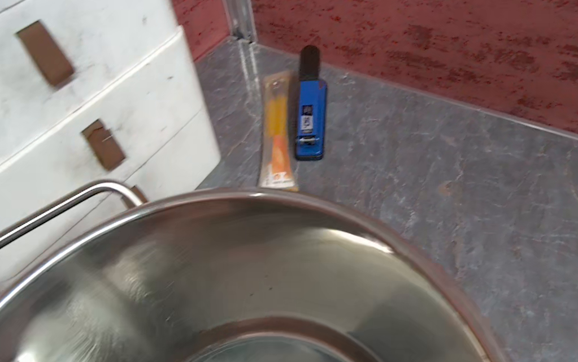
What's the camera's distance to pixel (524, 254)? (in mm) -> About 362mm.
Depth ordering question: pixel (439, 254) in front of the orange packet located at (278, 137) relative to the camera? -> Yes.
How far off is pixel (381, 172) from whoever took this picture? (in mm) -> The camera is 455mm from pixel (381, 172).
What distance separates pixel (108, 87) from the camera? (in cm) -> It's 34.2cm away.
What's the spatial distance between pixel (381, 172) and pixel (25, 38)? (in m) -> 0.348m
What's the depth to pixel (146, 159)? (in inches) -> Roughly 15.5in from the viewpoint.
